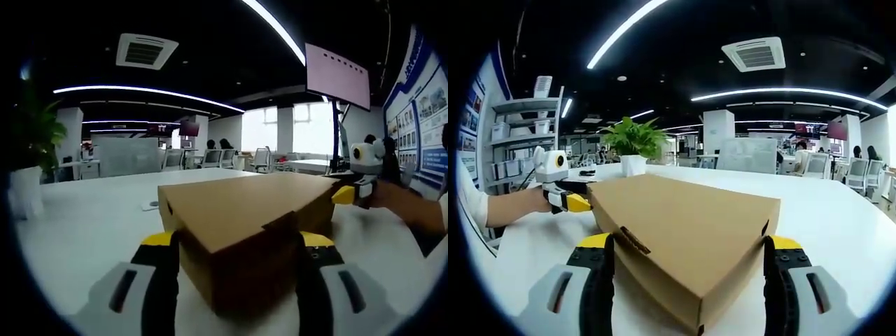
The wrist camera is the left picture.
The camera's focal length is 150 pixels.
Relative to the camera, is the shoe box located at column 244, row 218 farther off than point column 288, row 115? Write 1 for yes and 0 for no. 0
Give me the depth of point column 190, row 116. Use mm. Roughly 5713mm.
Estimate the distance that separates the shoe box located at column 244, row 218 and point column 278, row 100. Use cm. Estimated: 551.7cm.
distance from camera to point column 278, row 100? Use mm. I'd say 4765mm.
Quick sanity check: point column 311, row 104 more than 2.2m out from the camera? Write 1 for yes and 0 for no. 1
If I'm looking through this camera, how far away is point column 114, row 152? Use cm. I'd estimate 69.9cm.
